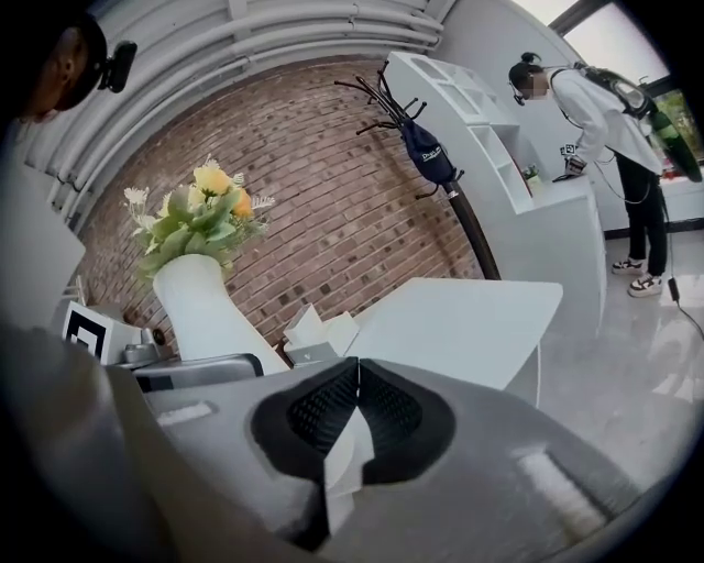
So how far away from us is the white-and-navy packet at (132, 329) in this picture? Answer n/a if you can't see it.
n/a
Let me check the distance from the surface at (476, 301) to the table at (462, 320). Answer n/a if you can't see it.
6.8 centimeters
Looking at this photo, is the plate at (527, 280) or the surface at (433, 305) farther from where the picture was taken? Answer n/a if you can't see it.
n/a
